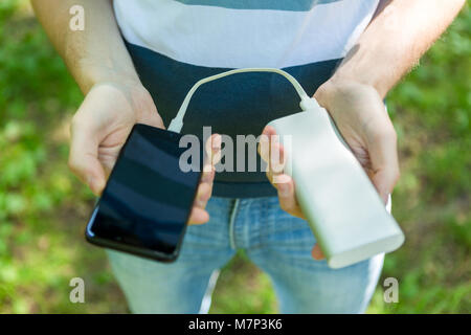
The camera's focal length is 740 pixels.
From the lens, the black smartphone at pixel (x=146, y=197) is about 81.2 cm away.
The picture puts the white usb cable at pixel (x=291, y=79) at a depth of 83.7 cm.
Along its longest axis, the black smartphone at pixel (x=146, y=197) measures 13.9 cm.
